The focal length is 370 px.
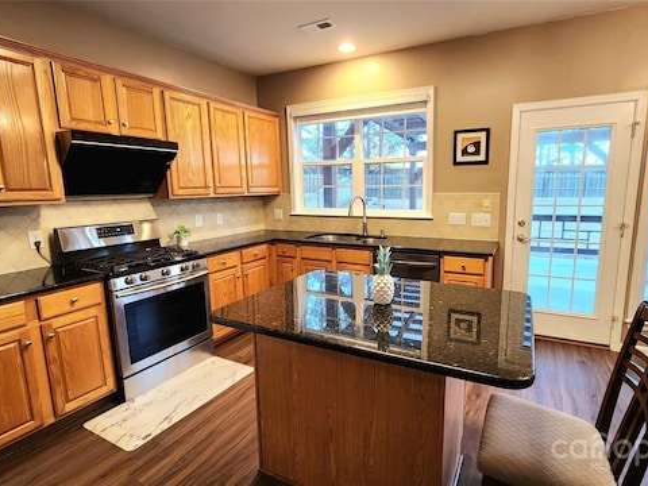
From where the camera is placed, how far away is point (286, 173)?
4.32 meters

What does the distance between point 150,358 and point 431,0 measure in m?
3.20

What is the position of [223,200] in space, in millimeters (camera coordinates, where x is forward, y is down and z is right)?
(4030, -453, -1049)

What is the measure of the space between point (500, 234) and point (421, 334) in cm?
235

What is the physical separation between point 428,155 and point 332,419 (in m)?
2.68

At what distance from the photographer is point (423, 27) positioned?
296 centimetres

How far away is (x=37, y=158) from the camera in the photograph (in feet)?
7.72

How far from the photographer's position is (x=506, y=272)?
3.23 metres

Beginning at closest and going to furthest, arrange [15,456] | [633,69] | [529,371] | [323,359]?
[529,371] → [323,359] → [15,456] → [633,69]

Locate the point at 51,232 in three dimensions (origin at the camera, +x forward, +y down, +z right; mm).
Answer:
(2719, -69, -1854)

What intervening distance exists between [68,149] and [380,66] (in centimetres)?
268

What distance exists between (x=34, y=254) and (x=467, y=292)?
2776 millimetres

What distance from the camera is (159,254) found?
9.56 ft

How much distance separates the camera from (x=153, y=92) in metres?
2.95

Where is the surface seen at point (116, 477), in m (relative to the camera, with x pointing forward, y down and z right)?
(1.93, 1.17, -1.02)

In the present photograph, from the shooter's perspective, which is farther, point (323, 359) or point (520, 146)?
point (520, 146)

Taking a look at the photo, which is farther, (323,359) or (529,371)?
(323,359)

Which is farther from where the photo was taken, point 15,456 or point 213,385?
point 213,385

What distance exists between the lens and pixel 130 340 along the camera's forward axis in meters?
2.54

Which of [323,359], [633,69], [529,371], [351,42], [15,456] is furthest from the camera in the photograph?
[351,42]

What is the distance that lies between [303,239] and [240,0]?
2.02 metres

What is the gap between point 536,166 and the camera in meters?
3.00

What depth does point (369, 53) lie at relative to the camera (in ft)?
11.6
